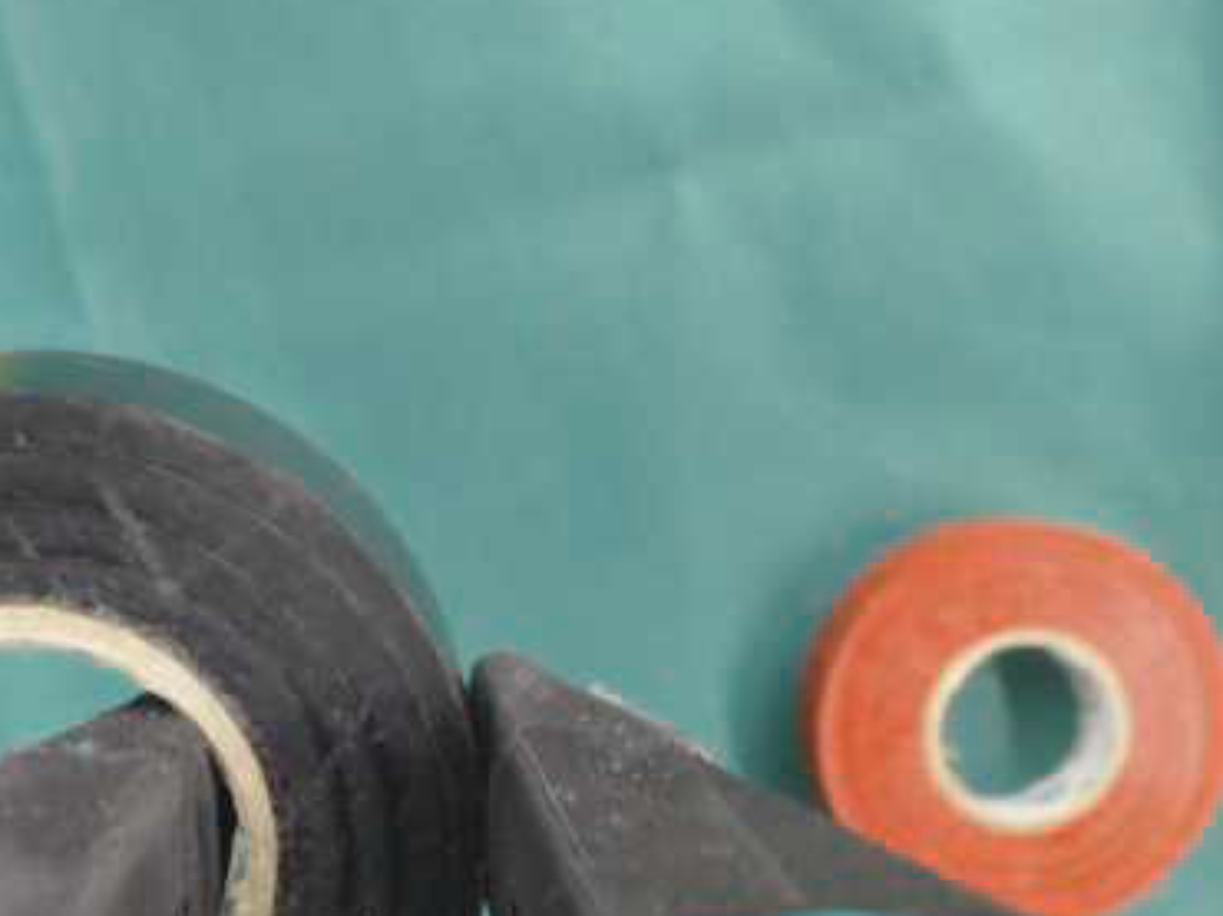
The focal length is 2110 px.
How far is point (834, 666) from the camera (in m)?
0.379
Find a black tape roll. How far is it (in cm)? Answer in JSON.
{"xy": [104, 504], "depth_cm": 14.1}
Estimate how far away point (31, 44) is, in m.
0.384
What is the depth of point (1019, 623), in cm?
37.7
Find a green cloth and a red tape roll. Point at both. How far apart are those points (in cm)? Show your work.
Green cloth: at (699, 236), depth ≈ 38.7 cm
Red tape roll: at (1065, 848), depth ≈ 38.1 cm
Offset in the image plane ≈ 13.0 cm
Depth offset = 38.7 - 38.1 = 0.6 cm
Straight-line distance = √(offset in the image plane² + depth offset²) = √(13.0² + 0.6²) = 13.0 cm
